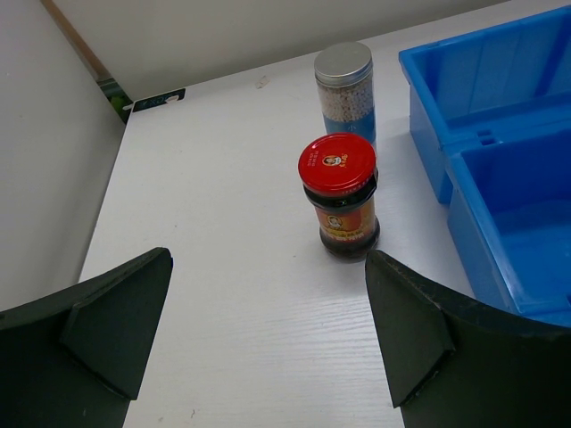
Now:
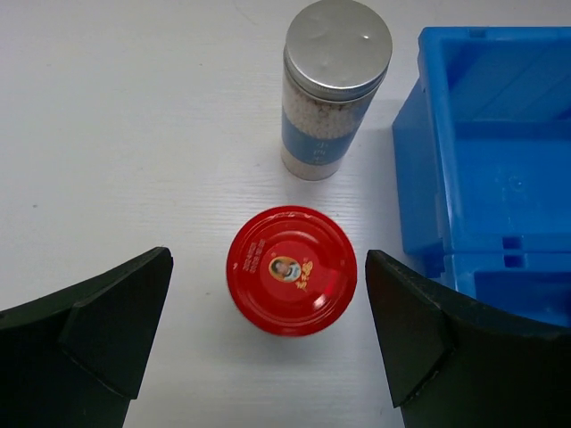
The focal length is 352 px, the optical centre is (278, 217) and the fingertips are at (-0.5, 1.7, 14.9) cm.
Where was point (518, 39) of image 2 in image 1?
[461, 41]
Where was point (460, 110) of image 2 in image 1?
[454, 107]
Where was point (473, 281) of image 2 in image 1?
[462, 159]
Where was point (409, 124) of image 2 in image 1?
[419, 125]
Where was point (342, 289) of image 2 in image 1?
[367, 163]
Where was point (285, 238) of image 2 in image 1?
[329, 147]
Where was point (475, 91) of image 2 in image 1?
[455, 87]
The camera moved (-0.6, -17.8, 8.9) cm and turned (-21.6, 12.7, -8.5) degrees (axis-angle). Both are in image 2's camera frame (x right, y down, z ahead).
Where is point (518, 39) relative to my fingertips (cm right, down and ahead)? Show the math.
In image 1: (461, 41)
Lens distortion: small
Corrected for the turn = (461, 41) rotated by (21.6, -12.7, 8.5) degrees = (445, -106)
Parallax in y = -106 - 39 = -145 px
Pixels from centre = -106 - 217 = -323 px
Depth = (focal length × move down - pixels from centre × move ahead) / parallax = (352 × (-17.8) - (-323) × 8.9) / (-145) = (-6265.6 - (-2874.7)) / (-145) = -3390.9 / (-145) = 23.4 cm
Right of the camera ≈ 16.2 cm
Down from the camera ≈ -12.0 cm
From the fingertips = (right, down, depth) - fingertips = (16.2, -12.0, 23.4) - (-0.5, 1.7, 14.9) = (16.7, -13.7, 8.5) cm
Between the fingers? no
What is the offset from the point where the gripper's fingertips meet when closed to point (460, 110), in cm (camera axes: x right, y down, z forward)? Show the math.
In image 1: (454, 107)
Lens distortion: small
Corrected for the turn = (454, 107) rotated by (21.6, -12.7, 8.5) degrees = (414, -19)
Parallax in y = -19 - 110 = -129 px
Pixels from centre = -19 - 217 = -236 px
Depth = (focal length × move down - pixels from centre × move ahead) / parallax = (352 × (-17.8) - (-236) × 8.9) / (-129) = (-6265.6 - (-2100.4)) / (-129) = -4165.2 / (-129) = 32.3 cm
Right of the camera ≈ 16.9 cm
Down from the camera ≈ -10.0 cm
From the fingertips = (right, down, depth) - fingertips = (16.9, -10.0, 32.3) - (-0.5, 1.7, 14.9) = (17.4, -11.7, 17.4) cm
Between the fingers? no
